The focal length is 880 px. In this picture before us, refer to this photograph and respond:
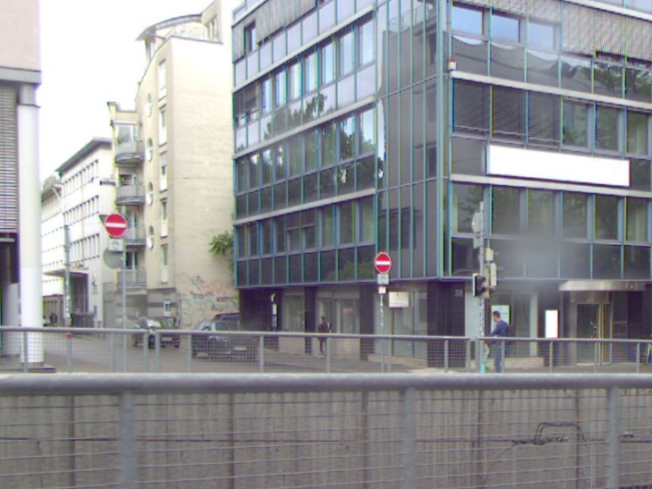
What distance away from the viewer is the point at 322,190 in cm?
3506

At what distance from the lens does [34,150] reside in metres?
22.0

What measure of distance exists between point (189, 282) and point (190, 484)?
4402 centimetres

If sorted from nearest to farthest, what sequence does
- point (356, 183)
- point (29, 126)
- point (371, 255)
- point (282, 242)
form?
1. point (29, 126)
2. point (371, 255)
3. point (356, 183)
4. point (282, 242)

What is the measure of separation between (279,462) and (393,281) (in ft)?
51.4

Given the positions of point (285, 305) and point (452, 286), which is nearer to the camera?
point (452, 286)

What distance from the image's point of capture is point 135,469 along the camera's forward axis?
1060 centimetres

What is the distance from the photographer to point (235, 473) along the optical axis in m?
11.2

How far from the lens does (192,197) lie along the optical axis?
5492cm

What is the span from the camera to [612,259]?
3143 centimetres

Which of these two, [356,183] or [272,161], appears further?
[272,161]

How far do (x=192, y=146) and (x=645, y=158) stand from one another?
3018 centimetres

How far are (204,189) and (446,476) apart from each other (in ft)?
144

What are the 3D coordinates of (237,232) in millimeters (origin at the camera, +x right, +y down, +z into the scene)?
(-4307, -500, 44031)

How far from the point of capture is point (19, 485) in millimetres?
9994

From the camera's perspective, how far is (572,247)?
30.5 meters

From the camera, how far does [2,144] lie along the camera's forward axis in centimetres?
2182

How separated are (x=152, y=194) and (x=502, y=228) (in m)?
33.3

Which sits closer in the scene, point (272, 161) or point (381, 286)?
point (381, 286)

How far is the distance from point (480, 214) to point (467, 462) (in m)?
16.4

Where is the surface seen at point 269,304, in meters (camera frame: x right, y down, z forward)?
(-2.51, 2.65, 40.01)

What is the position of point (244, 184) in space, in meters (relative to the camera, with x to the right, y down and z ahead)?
(-3.80, -2.66, 42.52)

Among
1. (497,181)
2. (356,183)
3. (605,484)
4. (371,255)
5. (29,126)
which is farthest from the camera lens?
(356,183)
